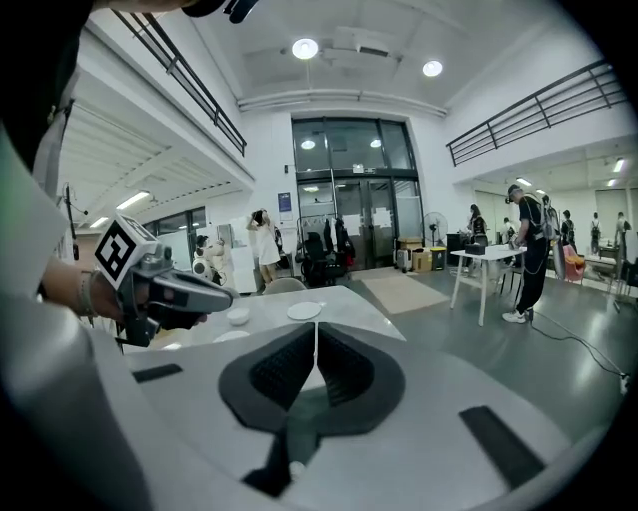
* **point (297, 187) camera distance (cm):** 363
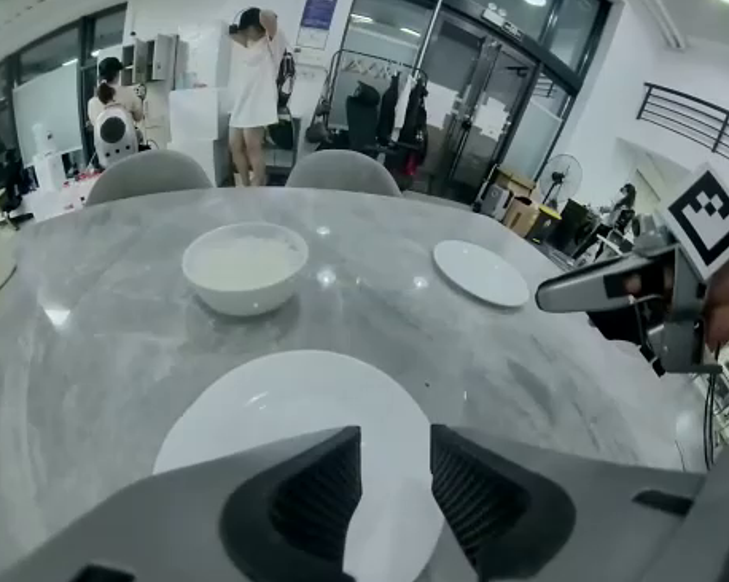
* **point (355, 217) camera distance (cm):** 40
